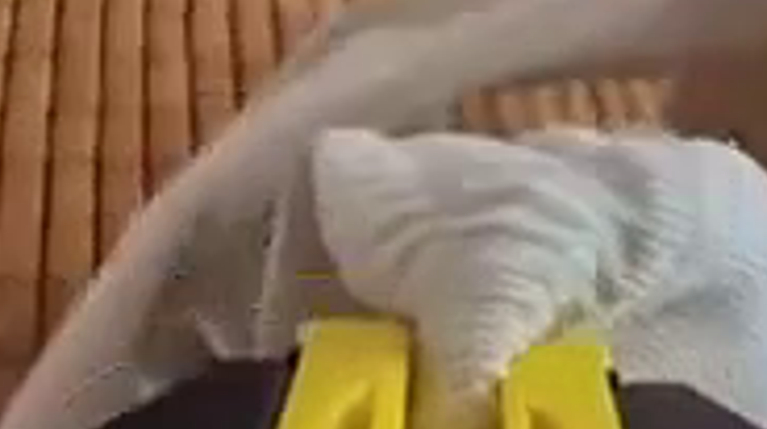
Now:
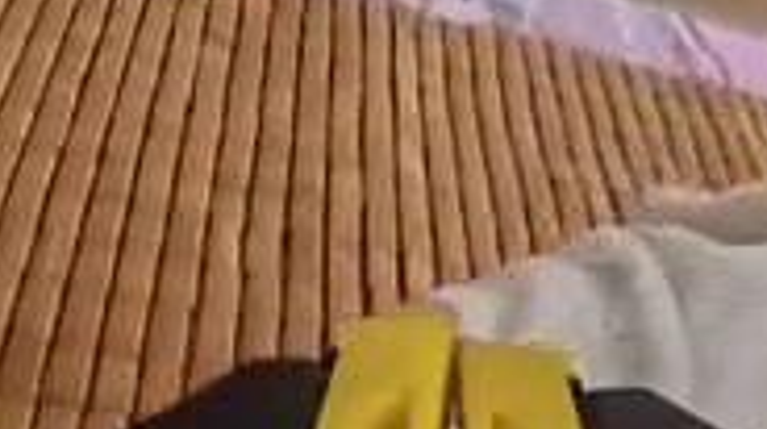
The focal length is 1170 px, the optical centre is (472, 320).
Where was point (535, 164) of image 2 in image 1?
out of view
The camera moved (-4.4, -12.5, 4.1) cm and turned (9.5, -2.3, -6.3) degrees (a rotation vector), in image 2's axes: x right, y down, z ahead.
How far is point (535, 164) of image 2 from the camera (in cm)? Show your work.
Match in image 1: out of view, so can't triangulate
Estimated depth ≈ 93.2 cm
